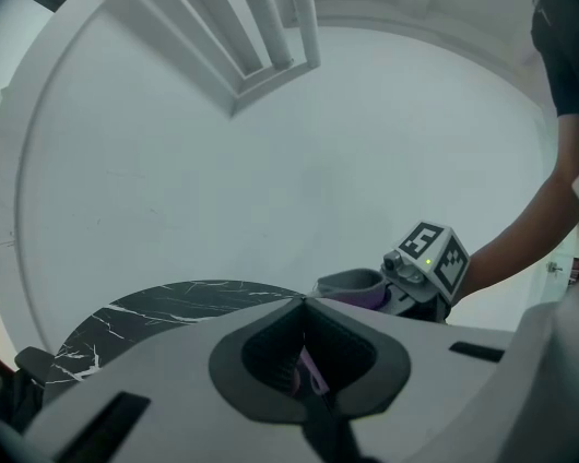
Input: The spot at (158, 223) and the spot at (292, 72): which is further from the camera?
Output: the spot at (292, 72)
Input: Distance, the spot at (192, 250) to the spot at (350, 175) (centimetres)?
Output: ~95.7cm
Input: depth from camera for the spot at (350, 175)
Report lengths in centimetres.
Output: ~73.4cm
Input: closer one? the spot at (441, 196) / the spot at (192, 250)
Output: the spot at (441, 196)
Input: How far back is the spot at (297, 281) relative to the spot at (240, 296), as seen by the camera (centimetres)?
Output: ~28.0cm
